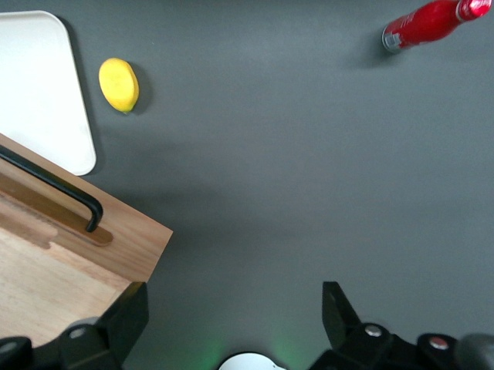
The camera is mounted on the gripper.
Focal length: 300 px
<question>State whether the black bar handle at pixel (43,175) appears left or right of the gripper.</question>
<answer>left</answer>
<question>Give the up/down error between the gripper's forward axis and the black bar handle at pixel (43,175), measured in the wrist camera view.</question>
<answer>0.047 m up</answer>
<question>How far does the arm still need to advance before the fingertips are even with the black bar handle at pixel (43,175)?</question>
<answer>0.125 m</answer>
